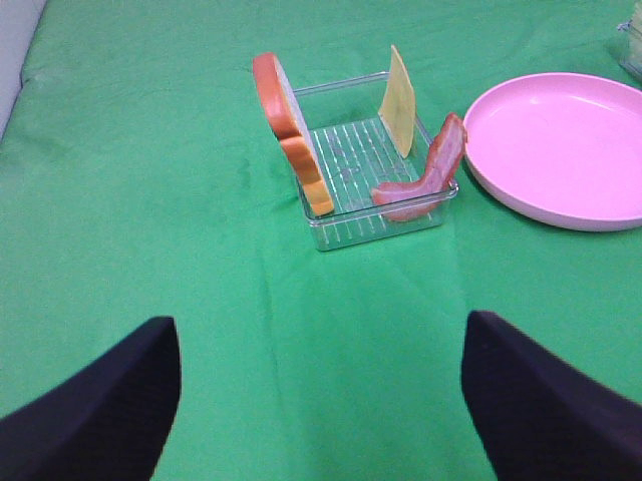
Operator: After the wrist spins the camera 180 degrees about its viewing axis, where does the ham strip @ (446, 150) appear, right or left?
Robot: left
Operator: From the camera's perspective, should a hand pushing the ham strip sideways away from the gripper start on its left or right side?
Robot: left
